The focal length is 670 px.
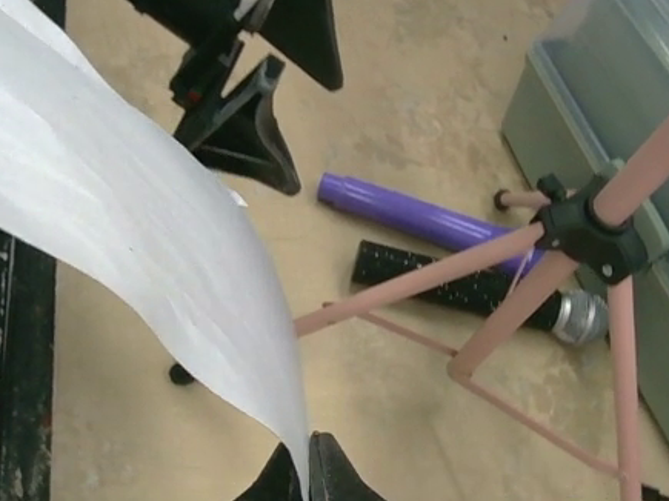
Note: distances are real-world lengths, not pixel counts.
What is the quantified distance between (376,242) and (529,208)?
0.180 metres

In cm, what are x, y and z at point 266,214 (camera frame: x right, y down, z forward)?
(-6.4, -3.3, 63.1)

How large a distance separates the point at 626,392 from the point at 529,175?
35.4cm

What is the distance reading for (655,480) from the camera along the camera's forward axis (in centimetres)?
56.4

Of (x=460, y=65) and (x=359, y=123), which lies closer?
(x=359, y=123)

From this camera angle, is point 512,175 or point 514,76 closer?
point 512,175

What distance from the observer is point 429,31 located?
2.693ft

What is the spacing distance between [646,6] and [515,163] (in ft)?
0.683

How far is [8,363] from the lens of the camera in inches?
19.99

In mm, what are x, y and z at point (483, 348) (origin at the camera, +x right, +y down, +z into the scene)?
(109, 72, 488)

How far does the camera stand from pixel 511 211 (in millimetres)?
695

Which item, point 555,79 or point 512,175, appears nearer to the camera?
point 555,79

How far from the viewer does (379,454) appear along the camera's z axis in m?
0.528

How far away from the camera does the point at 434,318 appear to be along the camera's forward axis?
606mm

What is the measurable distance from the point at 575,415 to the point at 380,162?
30.9cm

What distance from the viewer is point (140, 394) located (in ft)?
1.693

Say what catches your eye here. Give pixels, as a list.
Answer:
- white sheet (40,139)

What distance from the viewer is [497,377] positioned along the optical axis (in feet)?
1.927
